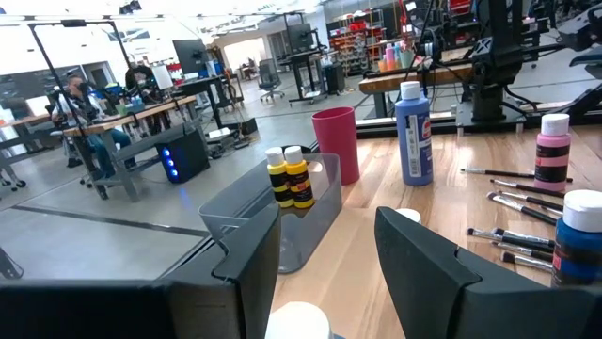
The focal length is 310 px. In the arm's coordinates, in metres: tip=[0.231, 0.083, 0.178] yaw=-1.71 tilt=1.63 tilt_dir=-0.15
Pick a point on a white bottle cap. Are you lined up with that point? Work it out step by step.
White bottle cap: pixel (410, 86)
Where the gripper would land, going straight down: below the image
Offset right in the image ≈ 0.157 m
Offset up in the image ≈ 0.377 m
Image right, in the arm's axes = (cos(yaw), sin(yaw)) = (cos(-1.71), sin(-1.71)) = (-0.139, -0.990)
Image up, in the arm's axes = (-sin(yaw), cos(yaw)) = (0.990, -0.139)
Move = offset right * image right + offset up * image up = 0.157 * (-0.139, -0.990) + 0.377 * (0.990, -0.139) = (0.351, -0.208) m
New position = tip + move = (0.231, 0.083) + (0.351, -0.208) = (0.582, -0.125) m
Distance to move = sqrt(0.351^2 + (-0.208)^2) = 0.408 m
Lined up (within 0.02 m)? 0.408 >= 0.02, so no
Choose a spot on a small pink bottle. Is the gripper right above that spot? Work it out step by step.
Small pink bottle: pixel (555, 137)
Where the gripper would land, going straight down: below the image
Offset right in the image ≈ 0.297 m
Offset up in the image ≈ 0.275 m
Image right, in the arm's axes = (cos(yaw), sin(yaw)) = (cos(-1.71), sin(-1.71)) = (-0.139, -0.990)
Image up, in the arm's axes = (-sin(yaw), cos(yaw)) = (0.990, -0.139)
Move = offset right * image right + offset up * image up = 0.297 * (-0.139, -0.990) + 0.275 * (0.990, -0.139) = (0.231, -0.332) m
New position = tip + move = (0.231, 0.083) + (0.231, -0.332) = (0.462, -0.249) m
Distance to move = sqrt(0.231^2 + (-0.332)^2) = 0.404 m
Lined up (within 0.02 m)? 0.404 >= 0.02, so no
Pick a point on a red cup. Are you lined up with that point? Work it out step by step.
Red cup: pixel (333, 121)
Where the gripper would land, going straight down: below the image
Offset right in the image ≈ 0.036 m
Offset up in the image ≈ 0.412 m
Image right, in the arm's axes = (cos(yaw), sin(yaw)) = (cos(-1.71), sin(-1.71)) = (-0.139, -0.990)
Image up, in the arm's axes = (-sin(yaw), cos(yaw)) = (0.990, -0.139)
Move = offset right * image right + offset up * image up = 0.036 * (-0.139, -0.990) + 0.412 * (0.990, -0.139) = (0.403, -0.093) m
New position = tip + move = (0.231, 0.083) + (0.403, -0.093) = (0.634, -0.010) m
Distance to move = sqrt(0.403^2 + (-0.093)^2) = 0.414 m
Lined up (within 0.02 m)? 0.414 >= 0.02, so no
